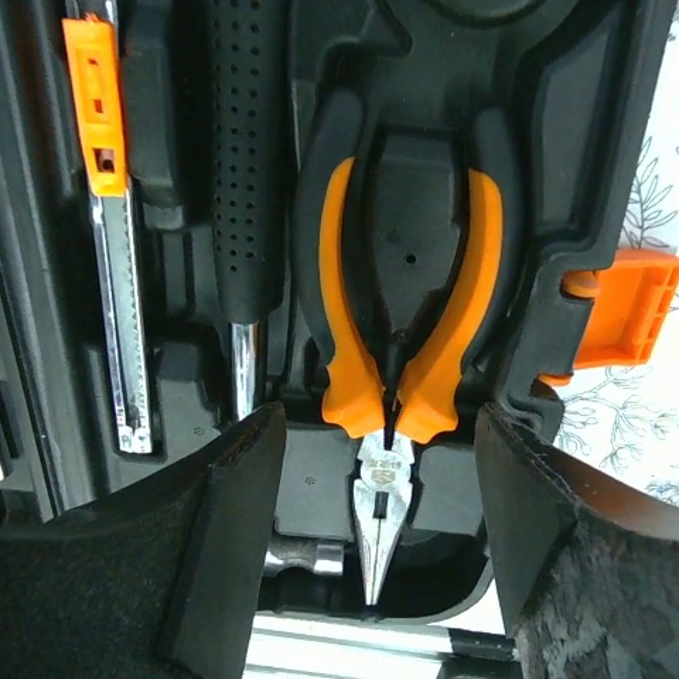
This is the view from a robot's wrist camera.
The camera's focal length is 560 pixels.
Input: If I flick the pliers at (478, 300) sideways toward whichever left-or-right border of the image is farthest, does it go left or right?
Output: left
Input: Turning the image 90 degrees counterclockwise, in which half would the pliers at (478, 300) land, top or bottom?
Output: top
